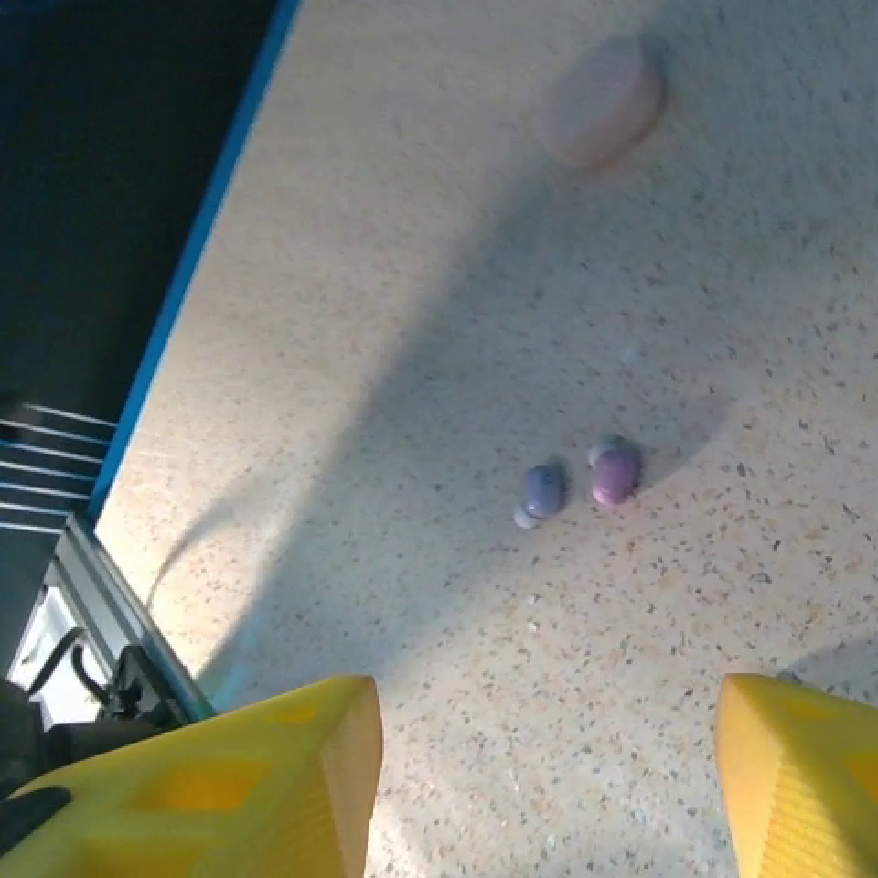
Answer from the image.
If you pull the pale pink case at 600,101 toward the centre of the photo, on which side of it are you, left or right?
left
If the photo were flipped horizontally, which side would the pink earbud at 613,474 be on, left or right?
left
If the goal is to get the pink earbud at 613,474 farther from the photo's vertical midline, should I tap its right or left side?
left
With pixel columns counted from the left edge, is the centre column minus the pale pink case at 600,101's column positive or negative?
negative
